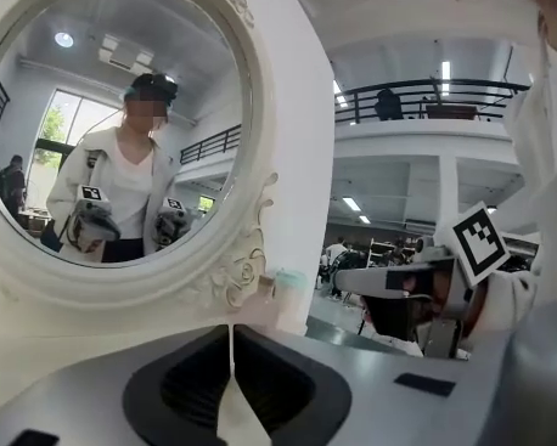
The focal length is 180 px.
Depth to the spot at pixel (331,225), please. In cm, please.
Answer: 492 centimeters
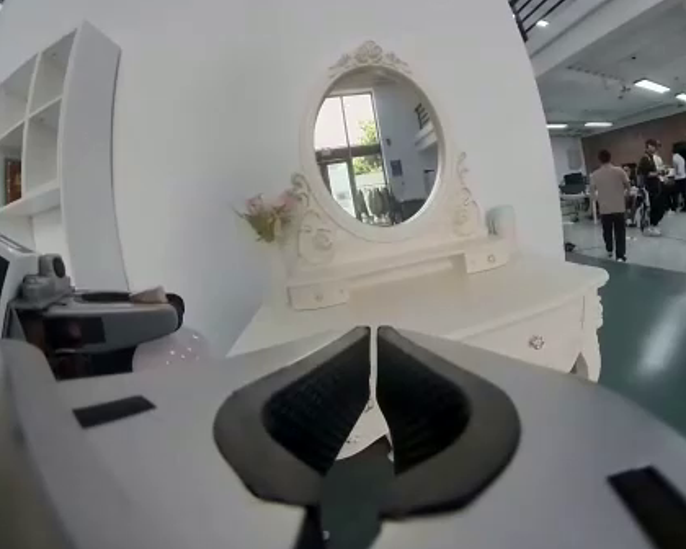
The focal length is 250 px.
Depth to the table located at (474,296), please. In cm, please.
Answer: 59 centimeters
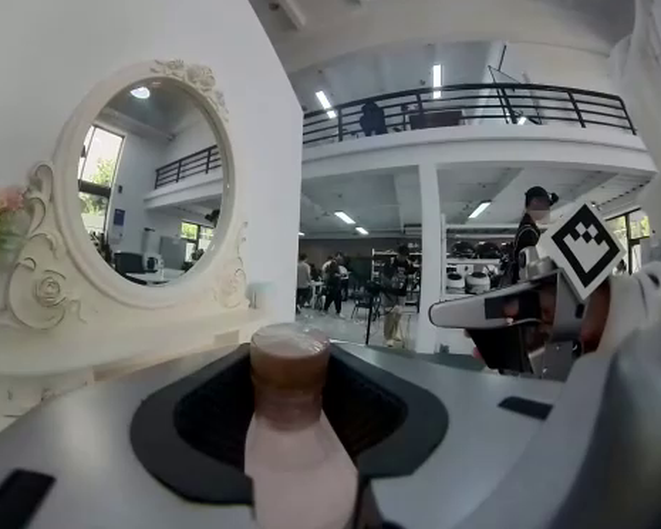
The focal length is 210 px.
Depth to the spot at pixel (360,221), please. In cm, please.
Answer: 512 centimeters
